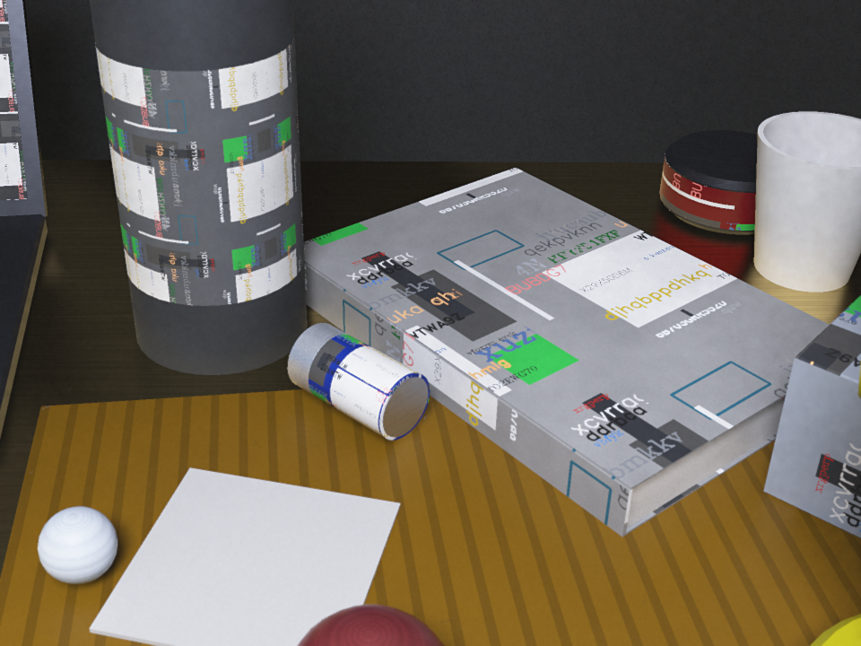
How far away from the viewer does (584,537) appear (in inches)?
18.64

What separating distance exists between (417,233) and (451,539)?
0.709 feet

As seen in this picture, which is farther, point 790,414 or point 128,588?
point 790,414

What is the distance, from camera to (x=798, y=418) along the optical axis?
0.472 metres

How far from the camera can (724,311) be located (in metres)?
0.575

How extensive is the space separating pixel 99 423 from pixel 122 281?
129 mm

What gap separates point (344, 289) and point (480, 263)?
2.97 inches

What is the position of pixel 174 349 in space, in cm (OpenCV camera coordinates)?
(-12.4, 1.3, 56.0)

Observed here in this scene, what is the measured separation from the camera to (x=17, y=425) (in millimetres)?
528

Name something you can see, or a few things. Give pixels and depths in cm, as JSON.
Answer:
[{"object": "cup", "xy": [808, 200], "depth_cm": 60.8}, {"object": "battery", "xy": [359, 380], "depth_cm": 51.5}]

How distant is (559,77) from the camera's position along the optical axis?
913 millimetres

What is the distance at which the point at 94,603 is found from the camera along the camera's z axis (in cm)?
43.8

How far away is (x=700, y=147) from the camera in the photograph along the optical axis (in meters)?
0.721

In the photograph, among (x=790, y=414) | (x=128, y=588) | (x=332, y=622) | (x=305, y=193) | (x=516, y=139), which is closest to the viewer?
(x=332, y=622)

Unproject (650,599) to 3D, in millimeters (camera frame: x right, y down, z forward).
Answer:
(85, 107, 445)

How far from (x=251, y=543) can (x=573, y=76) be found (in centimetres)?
56.2

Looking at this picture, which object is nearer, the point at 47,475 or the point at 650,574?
the point at 650,574

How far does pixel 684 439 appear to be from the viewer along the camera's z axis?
0.488 m
